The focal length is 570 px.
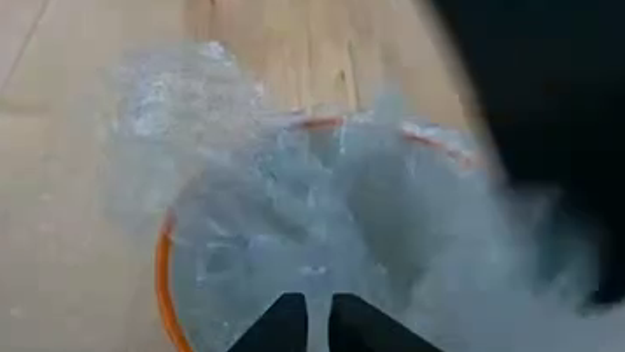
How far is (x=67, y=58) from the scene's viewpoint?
306mm

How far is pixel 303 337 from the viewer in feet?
0.276

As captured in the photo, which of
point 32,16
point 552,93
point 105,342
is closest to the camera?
point 552,93

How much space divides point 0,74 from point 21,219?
102 millimetres

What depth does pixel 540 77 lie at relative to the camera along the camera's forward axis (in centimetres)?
10.1

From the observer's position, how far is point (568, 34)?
9.5 cm

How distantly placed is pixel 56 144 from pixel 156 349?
0.387ft

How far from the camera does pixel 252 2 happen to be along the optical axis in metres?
0.376

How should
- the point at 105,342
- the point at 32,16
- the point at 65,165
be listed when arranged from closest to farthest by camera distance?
the point at 105,342 → the point at 65,165 → the point at 32,16

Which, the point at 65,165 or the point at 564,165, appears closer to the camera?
the point at 564,165

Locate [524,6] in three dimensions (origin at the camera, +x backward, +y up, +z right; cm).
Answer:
(-9.8, 2.8, 3.5)

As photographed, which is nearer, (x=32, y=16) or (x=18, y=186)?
(x=18, y=186)

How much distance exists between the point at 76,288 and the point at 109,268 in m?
0.015

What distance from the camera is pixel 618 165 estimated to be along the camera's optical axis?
96mm

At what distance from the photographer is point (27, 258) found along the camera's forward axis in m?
0.216

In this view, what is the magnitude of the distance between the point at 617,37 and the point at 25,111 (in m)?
0.262

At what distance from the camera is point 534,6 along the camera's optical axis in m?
0.097

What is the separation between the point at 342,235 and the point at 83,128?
7.06 inches

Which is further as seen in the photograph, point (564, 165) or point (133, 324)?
point (133, 324)

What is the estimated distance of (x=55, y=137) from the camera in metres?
0.264

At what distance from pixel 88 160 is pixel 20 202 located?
37 millimetres

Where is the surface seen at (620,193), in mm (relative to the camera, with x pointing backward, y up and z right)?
(-97, -3, 50)

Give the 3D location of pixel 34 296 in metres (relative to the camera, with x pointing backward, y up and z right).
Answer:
(-0.205, -0.046, -0.106)
